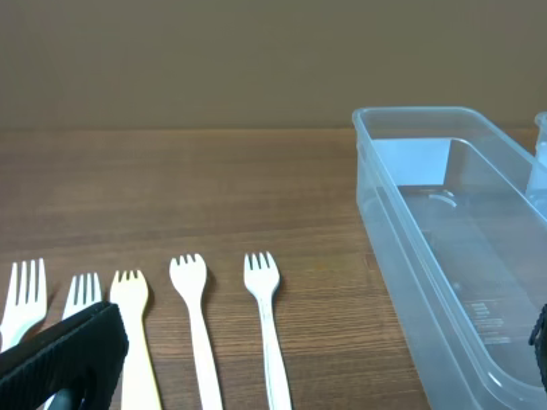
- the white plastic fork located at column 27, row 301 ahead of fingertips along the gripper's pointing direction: 7.0 inches.
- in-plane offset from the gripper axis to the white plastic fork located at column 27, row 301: Left: 9.1 inches and down: 6.4 inches.
